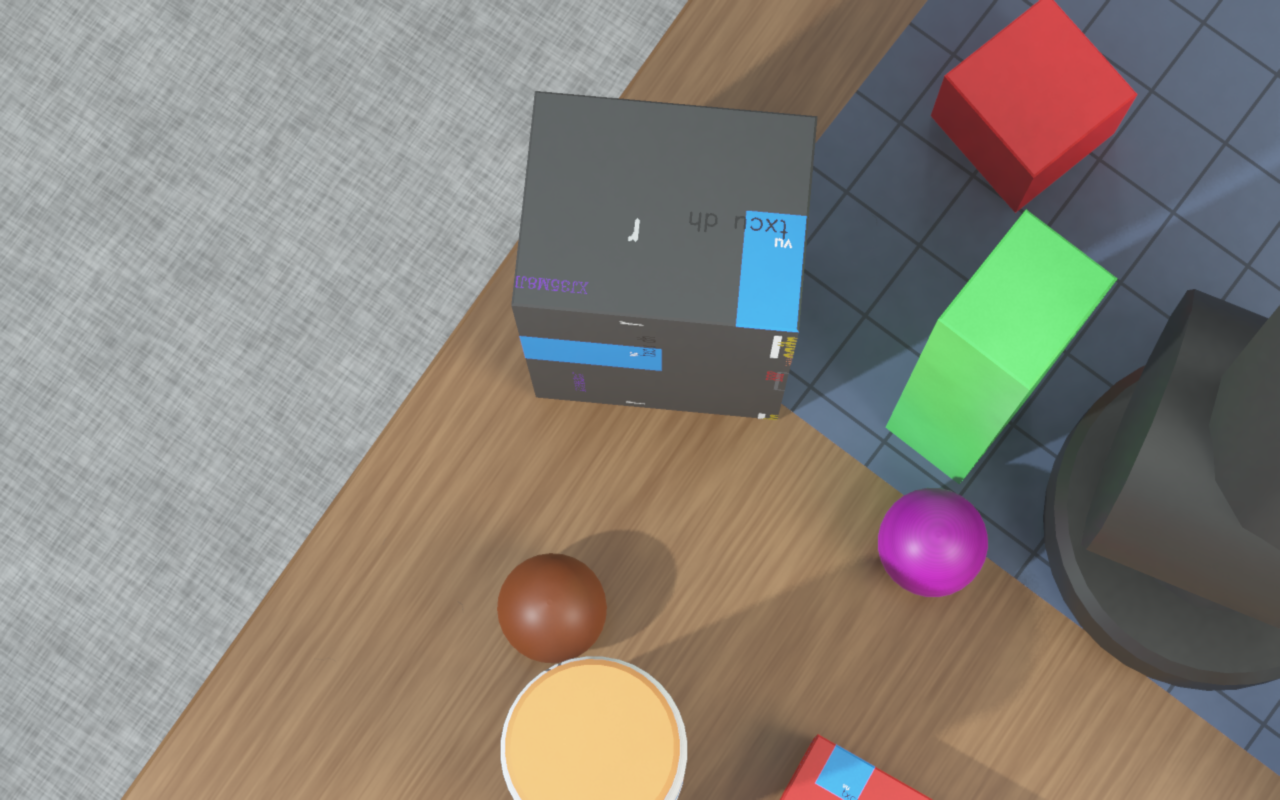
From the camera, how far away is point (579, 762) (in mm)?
793

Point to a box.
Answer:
(996, 344)

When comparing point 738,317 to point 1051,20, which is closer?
point 738,317

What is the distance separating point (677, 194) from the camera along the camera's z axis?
793 millimetres

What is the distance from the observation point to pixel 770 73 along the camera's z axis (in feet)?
3.157

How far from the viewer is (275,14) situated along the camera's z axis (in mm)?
1823

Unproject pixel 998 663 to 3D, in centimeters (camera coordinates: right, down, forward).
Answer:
(13.2, 9.7, 91.8)

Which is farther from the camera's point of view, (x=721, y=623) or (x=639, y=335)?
(x=721, y=623)

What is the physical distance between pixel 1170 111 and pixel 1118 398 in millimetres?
128

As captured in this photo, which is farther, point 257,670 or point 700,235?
point 257,670

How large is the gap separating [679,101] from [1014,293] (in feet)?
0.795

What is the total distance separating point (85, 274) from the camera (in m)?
1.787

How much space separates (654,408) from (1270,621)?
0.816 ft

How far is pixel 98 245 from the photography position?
179.1cm

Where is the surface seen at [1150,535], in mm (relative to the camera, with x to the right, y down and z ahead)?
(161, 43, 785)

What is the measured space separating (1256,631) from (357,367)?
988 mm

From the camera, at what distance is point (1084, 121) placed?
0.905 m

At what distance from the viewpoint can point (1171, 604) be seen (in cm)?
88.6
